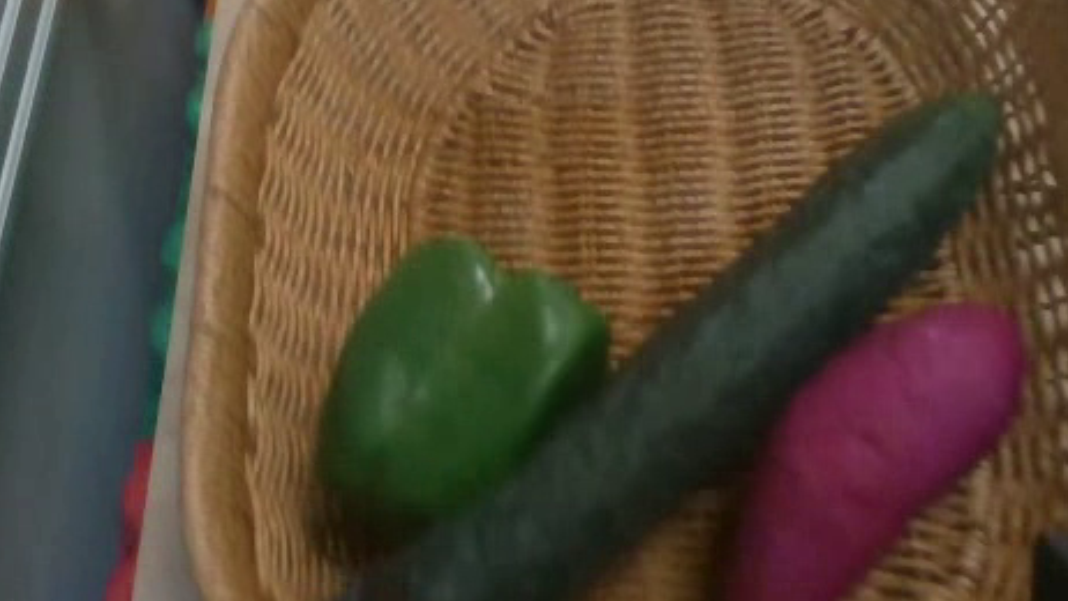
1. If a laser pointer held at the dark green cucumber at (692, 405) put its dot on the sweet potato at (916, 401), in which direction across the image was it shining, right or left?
Right
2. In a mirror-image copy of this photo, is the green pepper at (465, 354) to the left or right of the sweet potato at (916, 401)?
Right
